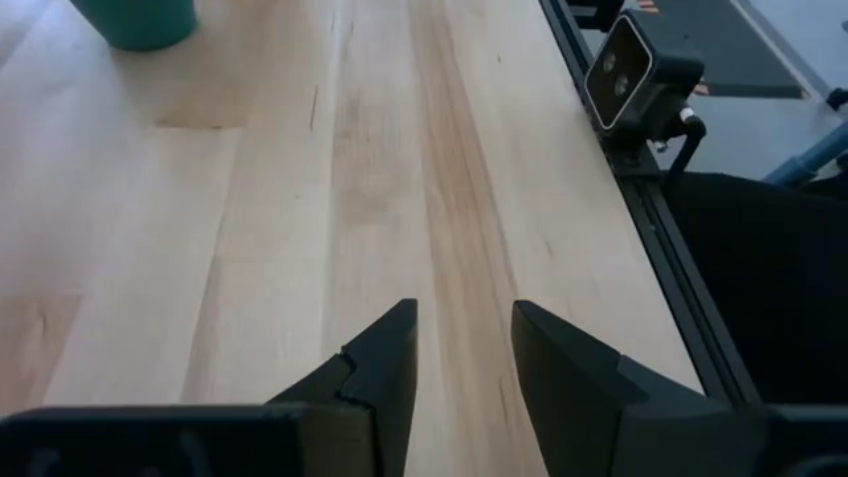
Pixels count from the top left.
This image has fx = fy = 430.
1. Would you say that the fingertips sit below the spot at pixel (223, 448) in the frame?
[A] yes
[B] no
[B]
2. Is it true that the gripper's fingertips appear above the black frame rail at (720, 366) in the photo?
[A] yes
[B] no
[A]
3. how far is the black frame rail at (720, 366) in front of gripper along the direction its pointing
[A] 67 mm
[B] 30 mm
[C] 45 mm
[C]
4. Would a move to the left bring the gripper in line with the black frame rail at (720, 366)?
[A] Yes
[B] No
[B]
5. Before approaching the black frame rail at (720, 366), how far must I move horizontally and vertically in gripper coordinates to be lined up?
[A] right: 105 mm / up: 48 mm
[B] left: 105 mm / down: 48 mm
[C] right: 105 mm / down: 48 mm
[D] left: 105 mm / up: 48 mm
[C]
